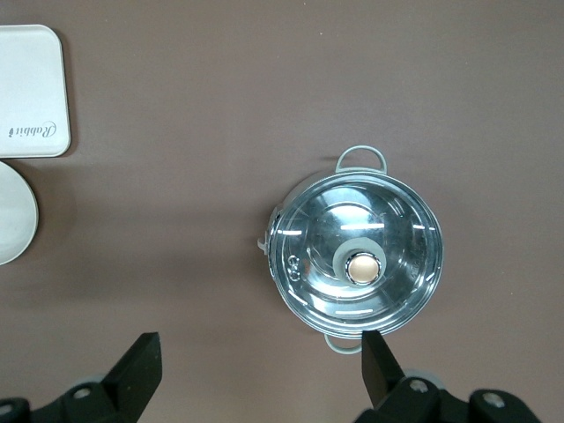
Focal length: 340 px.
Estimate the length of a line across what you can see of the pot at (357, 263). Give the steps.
Actual span ≈ 24.1 cm
Edges: (291, 308), (417, 195)
Span in pixels = √((417 − 291)² + (308 − 195)²) = 169 px
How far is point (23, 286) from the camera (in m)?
0.638
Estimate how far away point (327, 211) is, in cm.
57.2
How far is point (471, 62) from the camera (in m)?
0.562
